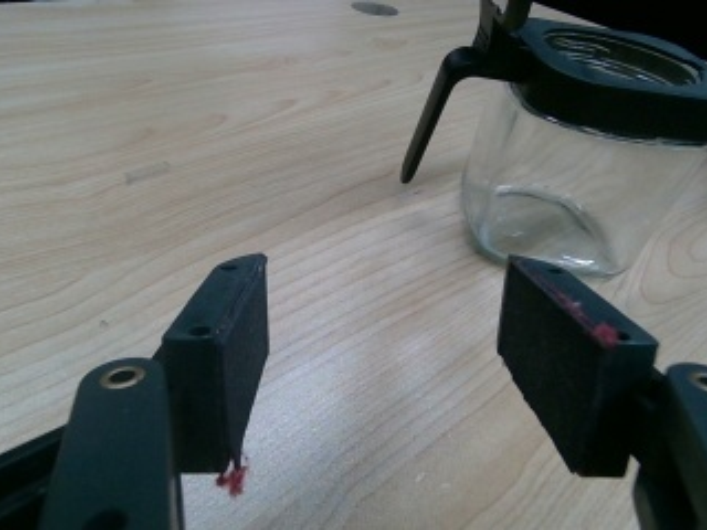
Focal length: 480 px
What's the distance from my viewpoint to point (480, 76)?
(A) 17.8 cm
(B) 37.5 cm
A
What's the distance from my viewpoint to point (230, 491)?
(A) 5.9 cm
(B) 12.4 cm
B
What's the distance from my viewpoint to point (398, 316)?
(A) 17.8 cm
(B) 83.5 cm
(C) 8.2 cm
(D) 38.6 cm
A
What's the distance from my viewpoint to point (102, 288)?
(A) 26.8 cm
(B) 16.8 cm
B
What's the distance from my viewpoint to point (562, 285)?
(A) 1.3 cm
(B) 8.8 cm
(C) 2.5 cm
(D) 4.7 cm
B
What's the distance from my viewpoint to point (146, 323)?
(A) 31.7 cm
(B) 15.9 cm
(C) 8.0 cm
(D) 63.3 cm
B
